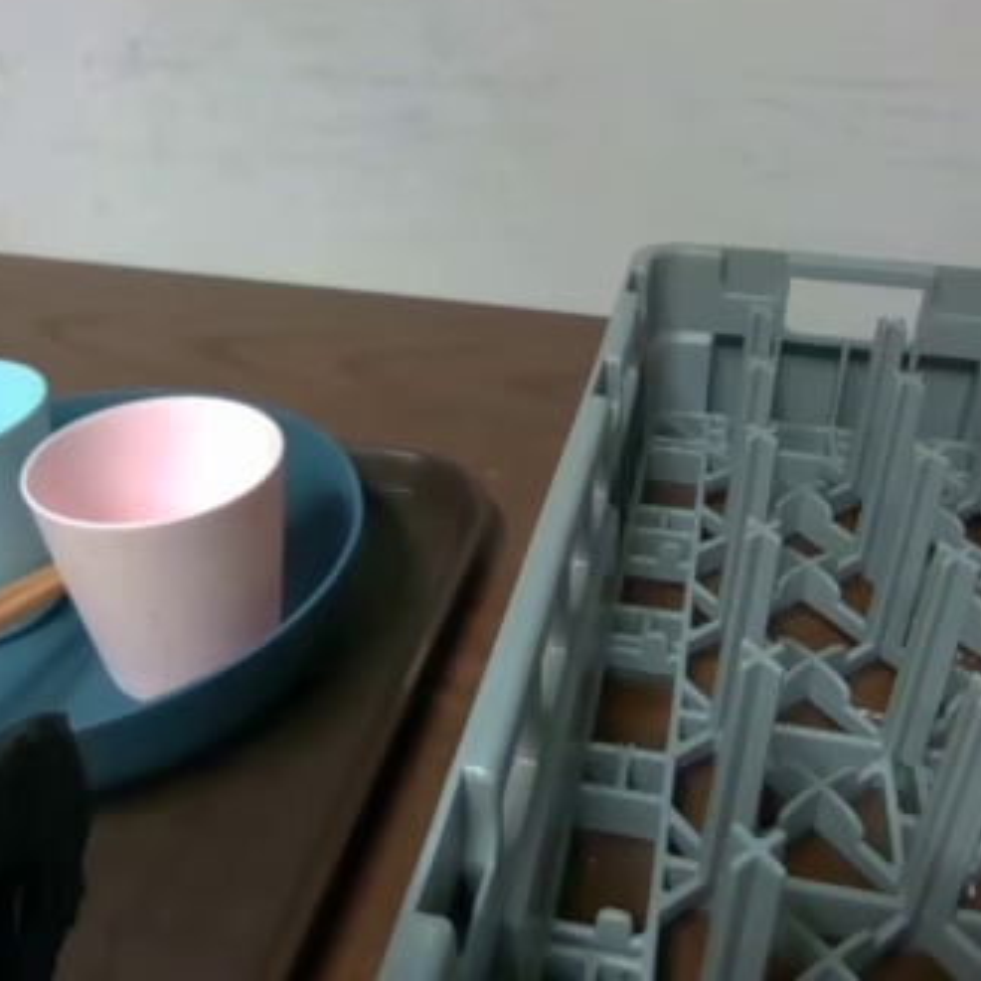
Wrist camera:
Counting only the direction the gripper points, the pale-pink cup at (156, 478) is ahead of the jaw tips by 21.7 centimetres.
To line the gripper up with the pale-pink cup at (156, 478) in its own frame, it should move 13.1 centimetres to the left and 7.5 centimetres down.
